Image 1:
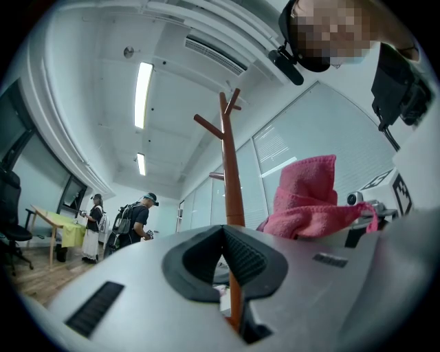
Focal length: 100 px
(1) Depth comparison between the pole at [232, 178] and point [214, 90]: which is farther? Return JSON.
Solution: {"answer": "point [214, 90]"}
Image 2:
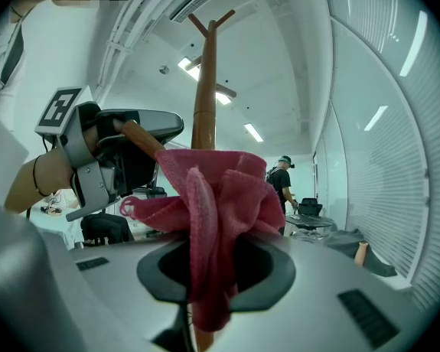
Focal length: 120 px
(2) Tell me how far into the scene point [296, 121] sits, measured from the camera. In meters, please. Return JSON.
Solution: {"answer_m": 3.10}
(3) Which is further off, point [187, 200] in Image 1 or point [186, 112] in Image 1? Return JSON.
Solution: {"answer": "point [187, 200] in Image 1"}
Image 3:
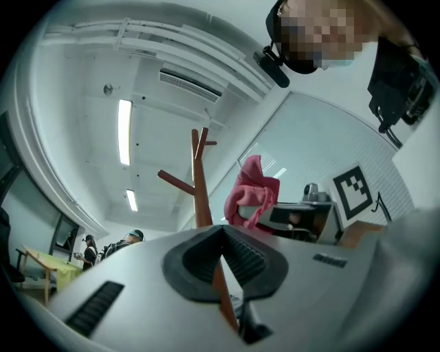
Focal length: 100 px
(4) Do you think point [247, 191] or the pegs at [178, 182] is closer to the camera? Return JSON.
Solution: {"answer": "point [247, 191]"}
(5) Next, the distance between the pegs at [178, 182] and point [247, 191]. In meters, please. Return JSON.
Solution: {"answer_m": 0.13}
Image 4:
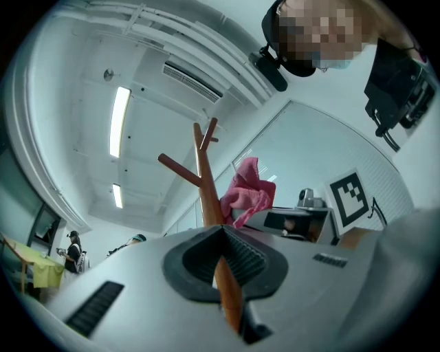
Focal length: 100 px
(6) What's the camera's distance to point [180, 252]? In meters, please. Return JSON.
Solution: {"answer_m": 0.06}
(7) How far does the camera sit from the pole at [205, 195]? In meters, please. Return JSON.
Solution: {"answer_m": 0.15}
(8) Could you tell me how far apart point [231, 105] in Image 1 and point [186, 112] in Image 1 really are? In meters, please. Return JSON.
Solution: {"answer_m": 2.23}
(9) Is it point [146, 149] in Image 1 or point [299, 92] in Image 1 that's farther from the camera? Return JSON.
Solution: {"answer": "point [146, 149] in Image 1"}
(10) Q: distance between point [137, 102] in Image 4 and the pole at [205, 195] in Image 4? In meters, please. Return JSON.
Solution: {"answer_m": 2.28}
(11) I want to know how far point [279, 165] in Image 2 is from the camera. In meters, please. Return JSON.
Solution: {"answer_m": 1.62}
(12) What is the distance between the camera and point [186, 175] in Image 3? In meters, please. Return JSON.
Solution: {"answer_m": 2.90}
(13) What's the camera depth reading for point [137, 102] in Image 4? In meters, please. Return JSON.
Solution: {"answer_m": 1.31}
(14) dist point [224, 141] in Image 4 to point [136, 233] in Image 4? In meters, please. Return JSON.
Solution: {"answer_m": 4.27}
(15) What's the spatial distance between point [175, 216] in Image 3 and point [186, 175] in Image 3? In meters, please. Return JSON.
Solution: {"answer_m": 2.44}
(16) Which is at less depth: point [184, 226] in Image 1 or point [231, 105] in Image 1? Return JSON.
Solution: {"answer": "point [231, 105] in Image 1"}
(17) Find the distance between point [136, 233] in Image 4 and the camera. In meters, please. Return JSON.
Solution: {"answer_m": 2.85}
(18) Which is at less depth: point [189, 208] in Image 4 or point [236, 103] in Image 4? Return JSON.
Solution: {"answer": "point [236, 103] in Image 4"}
